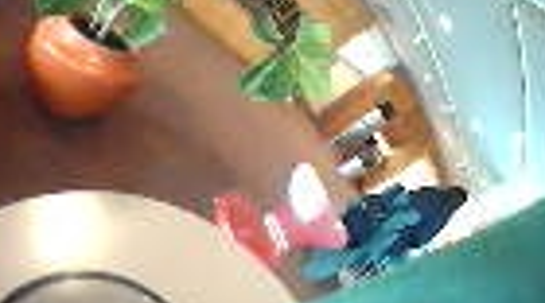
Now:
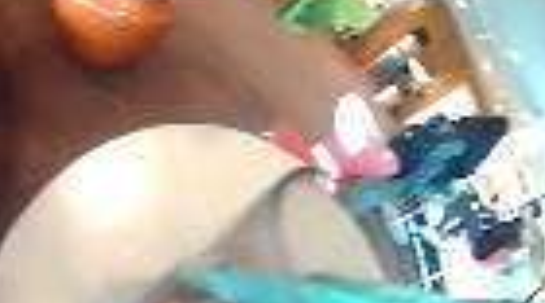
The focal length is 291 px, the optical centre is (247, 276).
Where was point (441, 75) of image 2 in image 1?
[404, 147]
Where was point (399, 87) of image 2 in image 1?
[363, 158]
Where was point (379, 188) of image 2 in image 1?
[334, 257]
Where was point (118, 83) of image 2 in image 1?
[81, 138]
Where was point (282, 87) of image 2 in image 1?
[246, 154]
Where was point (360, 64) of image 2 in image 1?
[326, 135]
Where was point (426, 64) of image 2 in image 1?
[390, 136]
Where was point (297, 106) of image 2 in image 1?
[257, 174]
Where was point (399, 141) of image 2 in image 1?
[355, 211]
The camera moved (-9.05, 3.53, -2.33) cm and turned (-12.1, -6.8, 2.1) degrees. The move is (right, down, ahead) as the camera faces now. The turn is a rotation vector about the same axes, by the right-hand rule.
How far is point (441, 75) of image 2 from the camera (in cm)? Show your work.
Same point in image 1: (404, 147)
Lens distortion: too large to triangulate
Estimated depth ≈ 449.3 cm
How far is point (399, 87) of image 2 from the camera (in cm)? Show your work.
Same point in image 1: (363, 158)
Lens distortion: too large to triangulate
Estimated depth ≈ 513.0 cm
